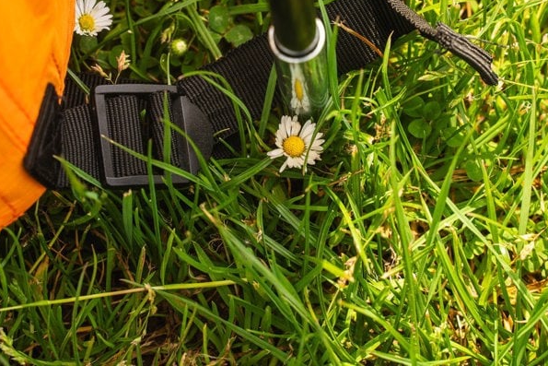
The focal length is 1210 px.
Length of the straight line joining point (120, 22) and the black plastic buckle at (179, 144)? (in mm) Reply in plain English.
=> Point (120, 22) and the black plastic buckle at (179, 144) sit about 62 mm from each other.
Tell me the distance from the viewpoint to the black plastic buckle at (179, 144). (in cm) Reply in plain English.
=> Measured from the camera, the black plastic buckle at (179, 144) is 40.7 cm away.
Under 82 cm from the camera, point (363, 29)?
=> yes
